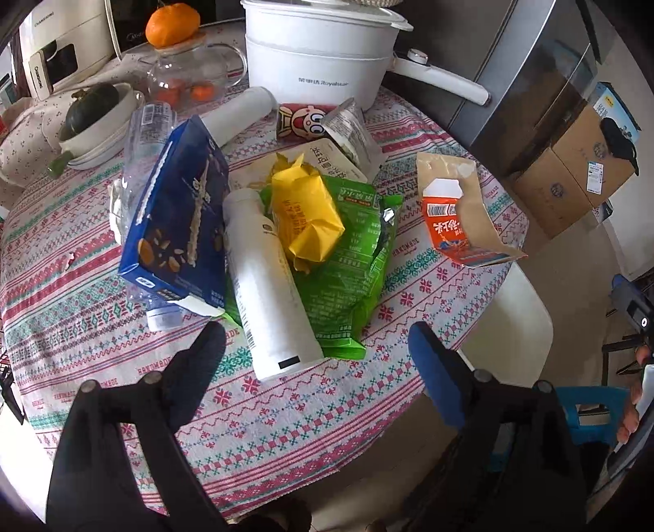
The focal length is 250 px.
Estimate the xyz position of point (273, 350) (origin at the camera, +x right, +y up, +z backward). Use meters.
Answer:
(-0.028, -0.060, -0.154)

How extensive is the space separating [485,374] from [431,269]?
20.9cm

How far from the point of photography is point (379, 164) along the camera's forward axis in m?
0.315

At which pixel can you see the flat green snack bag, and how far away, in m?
(352,266), 0.228 m

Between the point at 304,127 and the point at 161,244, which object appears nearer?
the point at 161,244

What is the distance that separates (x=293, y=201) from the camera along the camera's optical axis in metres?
0.205

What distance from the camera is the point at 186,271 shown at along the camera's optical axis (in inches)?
6.04

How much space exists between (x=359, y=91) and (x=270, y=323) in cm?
32.0

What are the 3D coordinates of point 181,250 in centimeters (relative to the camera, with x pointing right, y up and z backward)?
(-9.2, 0.5, -15.5)

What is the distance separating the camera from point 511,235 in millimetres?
287

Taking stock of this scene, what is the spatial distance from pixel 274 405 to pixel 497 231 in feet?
1.178

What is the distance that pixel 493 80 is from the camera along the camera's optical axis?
0.299 metres

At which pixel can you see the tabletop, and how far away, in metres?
[286, 413], 0.186 metres

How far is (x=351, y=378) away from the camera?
0.207 m

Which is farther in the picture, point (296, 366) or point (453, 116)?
point (453, 116)

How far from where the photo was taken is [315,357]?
0.159 m

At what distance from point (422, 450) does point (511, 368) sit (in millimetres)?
288

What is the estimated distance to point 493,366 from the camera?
411 millimetres

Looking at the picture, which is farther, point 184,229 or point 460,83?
point 460,83

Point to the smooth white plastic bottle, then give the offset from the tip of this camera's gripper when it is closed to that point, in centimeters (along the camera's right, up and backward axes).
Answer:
(272, 282), offset (-3.1, 1.7, -4.6)
